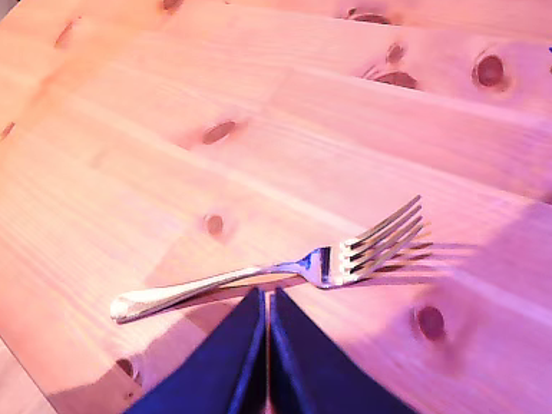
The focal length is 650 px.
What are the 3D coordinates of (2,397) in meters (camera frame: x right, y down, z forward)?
(-0.666, 0.463, 1.605)

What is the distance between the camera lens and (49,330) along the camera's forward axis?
0.441 m

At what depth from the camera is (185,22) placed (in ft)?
1.949

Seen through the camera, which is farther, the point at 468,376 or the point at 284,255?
the point at 284,255

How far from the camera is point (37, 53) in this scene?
2.367 feet

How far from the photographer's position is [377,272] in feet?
1.112

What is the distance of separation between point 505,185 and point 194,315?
0.187m

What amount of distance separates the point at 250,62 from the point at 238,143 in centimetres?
8.6

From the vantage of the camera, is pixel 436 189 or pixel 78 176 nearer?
pixel 436 189

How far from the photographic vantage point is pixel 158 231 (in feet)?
1.454

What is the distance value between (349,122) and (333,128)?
0.011 m

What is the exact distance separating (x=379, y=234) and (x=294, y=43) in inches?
7.97

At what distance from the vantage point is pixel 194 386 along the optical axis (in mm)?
92

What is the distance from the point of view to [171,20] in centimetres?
61.1

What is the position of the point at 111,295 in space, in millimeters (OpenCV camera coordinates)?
(-108, 58, 429)

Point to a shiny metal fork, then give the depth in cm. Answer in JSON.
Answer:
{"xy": [277, 270], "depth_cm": 37.0}

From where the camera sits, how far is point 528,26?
38.4cm

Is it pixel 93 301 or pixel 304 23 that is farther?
pixel 304 23

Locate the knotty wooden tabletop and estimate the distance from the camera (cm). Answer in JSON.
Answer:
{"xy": [149, 68], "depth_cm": 57.8}
